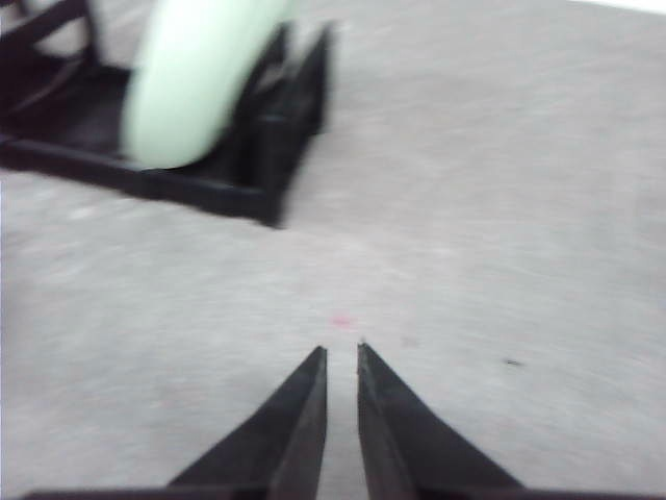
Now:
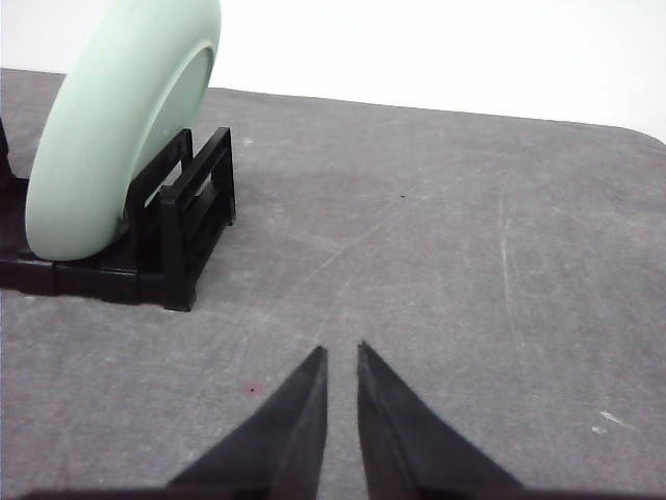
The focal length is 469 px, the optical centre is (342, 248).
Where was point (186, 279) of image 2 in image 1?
[280, 199]
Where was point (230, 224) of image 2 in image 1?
[321, 132]
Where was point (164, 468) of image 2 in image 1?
[258, 390]
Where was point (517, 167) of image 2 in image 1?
[656, 80]
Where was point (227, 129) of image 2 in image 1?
[325, 25]
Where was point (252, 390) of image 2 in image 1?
[340, 322]
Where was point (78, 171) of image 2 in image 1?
[179, 86]
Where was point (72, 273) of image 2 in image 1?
[169, 180]
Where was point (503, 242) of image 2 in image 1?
[627, 177]
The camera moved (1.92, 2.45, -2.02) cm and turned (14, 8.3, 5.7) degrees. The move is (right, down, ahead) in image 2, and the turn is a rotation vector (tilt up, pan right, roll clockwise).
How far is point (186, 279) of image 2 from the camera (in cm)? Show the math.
In image 1: (280, 199)
Lens distortion: small
Without the rotation = (280, 199) rotated by (-14, -8.3, -5.7) degrees = (209, 325)
Disparity in y = 325 - 279 = 46 px
Pixels from centre = 325 - 248 = 77 px
Depth = (focal length * move down - pixels from centre * move ahead) / disparity = (469 * 2.45 - 77 * (-2.02)) / 46 = (1149.05 - (-155.54)) / 46 = 1304.59 / 46 = 28.4 cm
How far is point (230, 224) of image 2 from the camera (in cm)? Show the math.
In image 1: (321, 132)
Lens distortion: small
Without the rotation = (321, 132) rotated by (-14, -8.3, -5.7) degrees = (248, 254)
Disparity in y = 254 - 224 = 30 px
Pixels from centre = 254 - 248 = 6 px
Depth = (focal length * move down - pixels from centre * move ahead) / disparity = (469 * 2.45 - 6 * (-2.02)) / 30 = (1149.05 - (-12.12)) / 30 = 1161.17 / 30 = 38.7 cm
